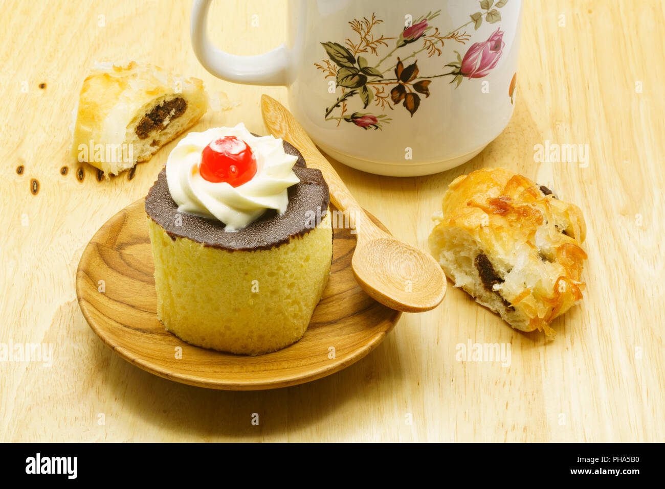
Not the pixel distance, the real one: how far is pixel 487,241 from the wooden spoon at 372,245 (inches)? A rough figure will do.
Looks like 2 inches.
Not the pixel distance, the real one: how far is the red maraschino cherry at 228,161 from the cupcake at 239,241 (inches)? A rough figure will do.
Looks like 1 inch.
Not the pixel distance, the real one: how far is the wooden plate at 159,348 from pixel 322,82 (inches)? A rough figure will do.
Looks like 5 inches.
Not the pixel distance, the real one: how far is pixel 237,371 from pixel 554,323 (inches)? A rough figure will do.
Looks like 5 inches.
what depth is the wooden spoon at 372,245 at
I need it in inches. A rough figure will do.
Depth: 18 inches.
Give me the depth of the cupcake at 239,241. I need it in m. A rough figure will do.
Maybe 0.41 meters.
